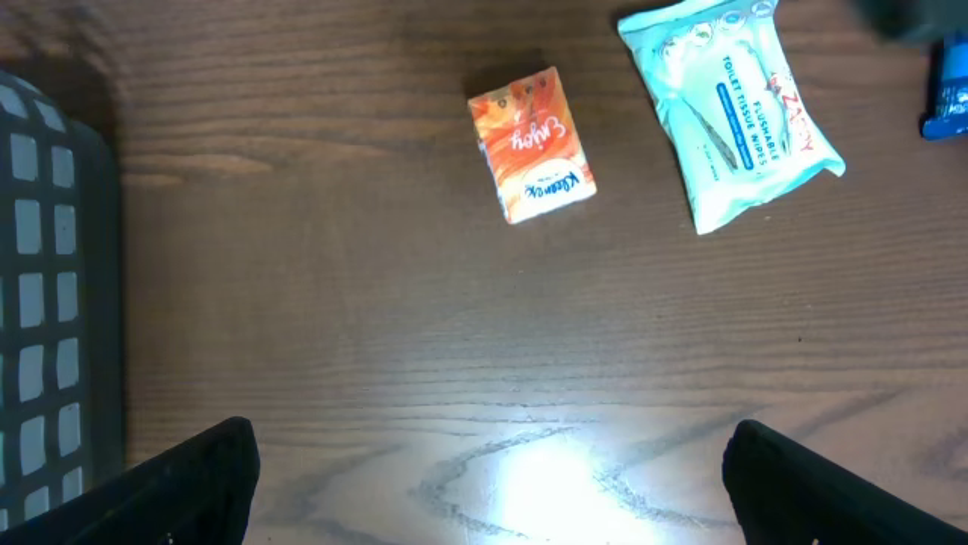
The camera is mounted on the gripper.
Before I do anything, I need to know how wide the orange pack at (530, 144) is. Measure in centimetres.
5.1 centimetres.
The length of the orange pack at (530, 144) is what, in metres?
0.074 metres.
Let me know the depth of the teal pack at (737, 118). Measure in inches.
11.2 inches.
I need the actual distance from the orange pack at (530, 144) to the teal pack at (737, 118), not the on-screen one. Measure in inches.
4.9 inches.
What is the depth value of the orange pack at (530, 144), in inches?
10.7 inches.
